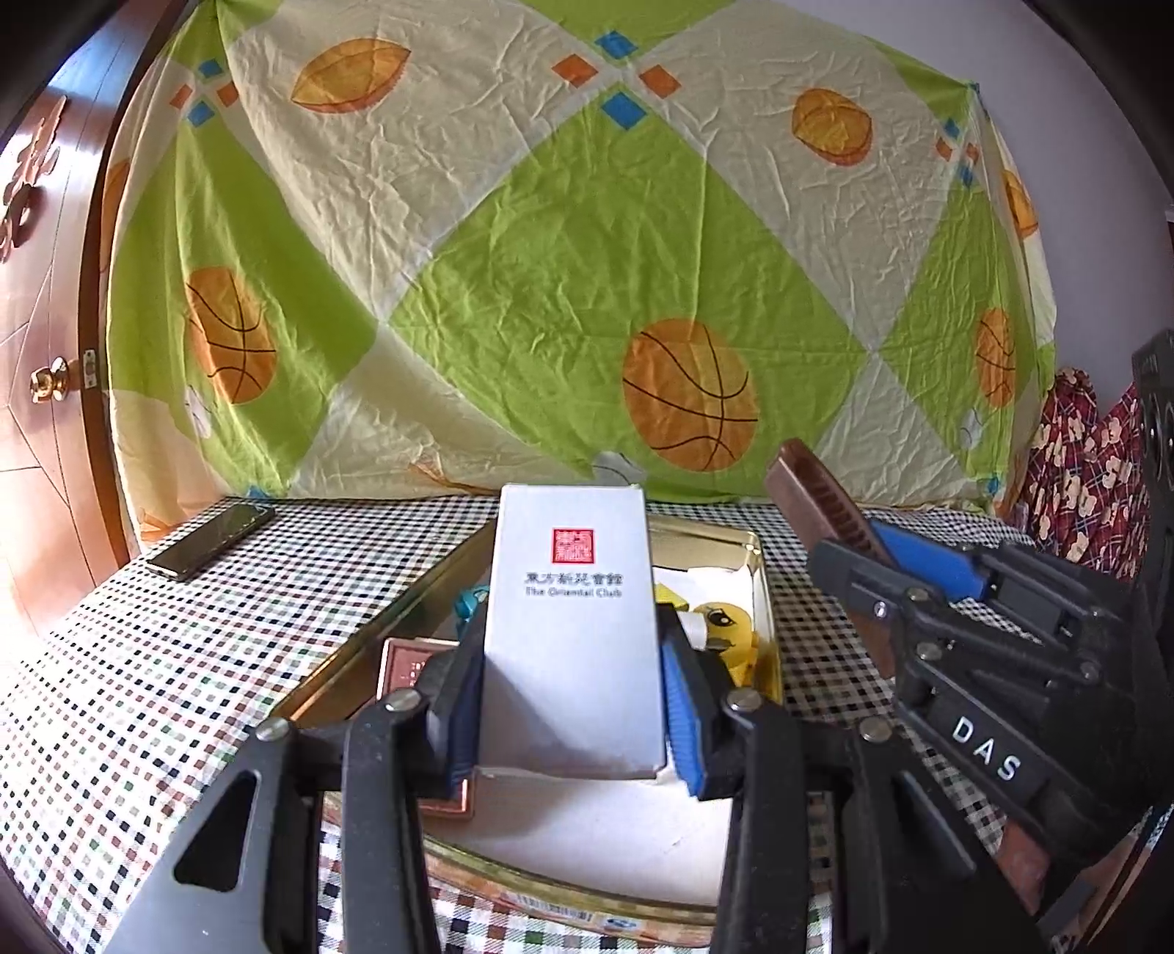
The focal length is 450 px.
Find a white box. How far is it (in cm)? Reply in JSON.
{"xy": [572, 654], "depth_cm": 9.6}
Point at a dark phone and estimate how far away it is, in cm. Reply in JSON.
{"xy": [189, 555], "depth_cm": 31.4}
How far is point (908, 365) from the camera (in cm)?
43.8
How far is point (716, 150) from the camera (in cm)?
34.2
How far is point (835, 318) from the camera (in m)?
0.415
